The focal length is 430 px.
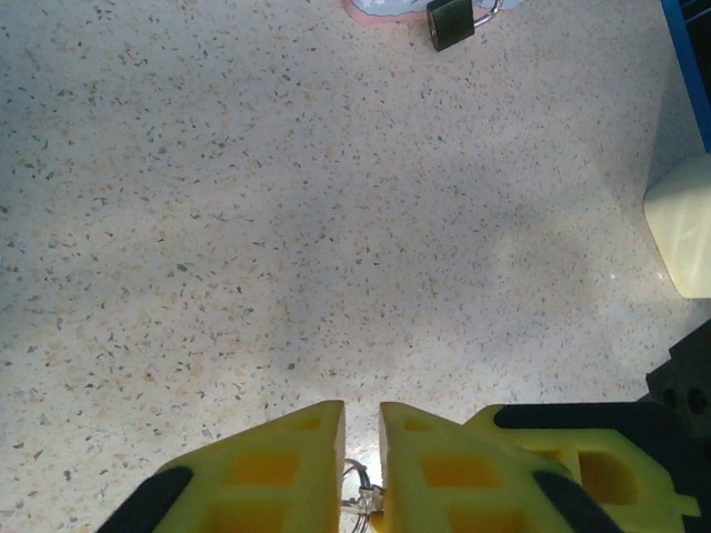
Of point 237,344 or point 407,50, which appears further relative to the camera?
point 407,50

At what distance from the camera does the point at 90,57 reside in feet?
0.653

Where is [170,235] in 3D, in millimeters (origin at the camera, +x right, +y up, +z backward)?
(-88, 14, -206)

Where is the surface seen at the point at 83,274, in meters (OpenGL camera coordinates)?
(-0.118, -0.004, -0.187)

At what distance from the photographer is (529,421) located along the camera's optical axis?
10.0 centimetres

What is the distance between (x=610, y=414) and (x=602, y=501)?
1.8cm

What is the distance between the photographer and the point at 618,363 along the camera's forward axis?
36.0 centimetres

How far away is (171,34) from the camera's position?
0.218 meters

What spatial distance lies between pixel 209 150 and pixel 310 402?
141 mm

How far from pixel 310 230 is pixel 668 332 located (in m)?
0.368

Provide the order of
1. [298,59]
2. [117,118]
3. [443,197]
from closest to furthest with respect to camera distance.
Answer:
[117,118] → [298,59] → [443,197]

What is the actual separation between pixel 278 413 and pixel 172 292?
0.080m

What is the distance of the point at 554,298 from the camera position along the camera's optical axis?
1.090ft

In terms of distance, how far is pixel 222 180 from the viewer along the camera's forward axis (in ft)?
0.726

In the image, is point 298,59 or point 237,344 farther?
point 298,59

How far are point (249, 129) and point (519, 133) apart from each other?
0.215 meters

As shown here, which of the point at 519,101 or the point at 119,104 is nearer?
the point at 119,104

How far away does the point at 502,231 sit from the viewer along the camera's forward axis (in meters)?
0.314

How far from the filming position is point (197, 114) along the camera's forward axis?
219 mm

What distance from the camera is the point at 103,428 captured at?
183 millimetres

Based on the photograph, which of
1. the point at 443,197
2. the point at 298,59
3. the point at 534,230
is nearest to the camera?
the point at 298,59

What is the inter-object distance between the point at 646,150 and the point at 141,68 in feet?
1.480

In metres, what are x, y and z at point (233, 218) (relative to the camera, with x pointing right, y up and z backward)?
(-0.062, 0.024, -0.222)
